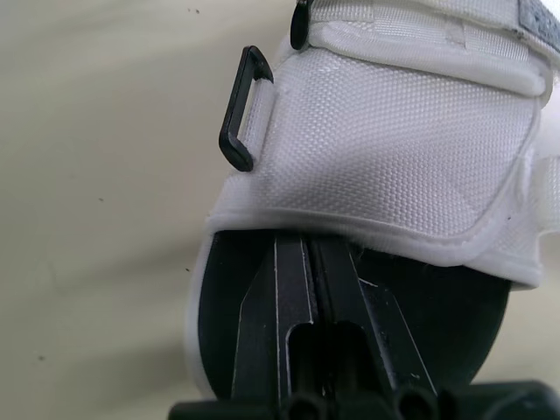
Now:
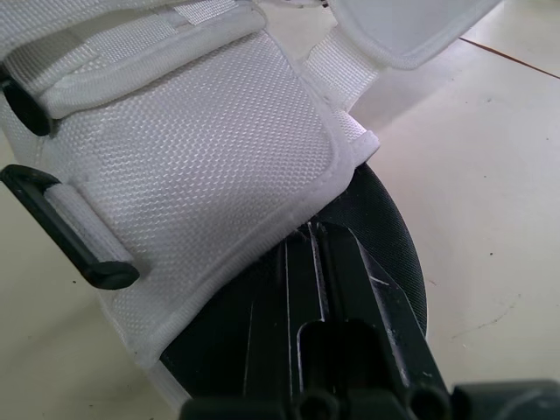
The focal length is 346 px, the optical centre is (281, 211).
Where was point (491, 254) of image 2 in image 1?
out of view
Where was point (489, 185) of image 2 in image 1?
out of view
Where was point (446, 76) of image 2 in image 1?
out of view
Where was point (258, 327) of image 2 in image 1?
on the gripper
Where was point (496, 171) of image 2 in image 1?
out of view
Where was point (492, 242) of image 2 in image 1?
out of view
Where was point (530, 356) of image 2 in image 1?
out of view
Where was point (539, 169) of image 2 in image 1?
out of view
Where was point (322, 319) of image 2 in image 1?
on the gripper
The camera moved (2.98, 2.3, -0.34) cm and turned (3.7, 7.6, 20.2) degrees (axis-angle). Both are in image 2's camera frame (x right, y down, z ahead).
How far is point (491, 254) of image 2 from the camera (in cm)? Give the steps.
Same point in image 1: out of view, so can't triangulate
Estimated depth: about 13.3 cm
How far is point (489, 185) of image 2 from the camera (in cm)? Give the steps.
Same point in image 1: out of view, so can't triangulate
Estimated depth: about 15.8 cm
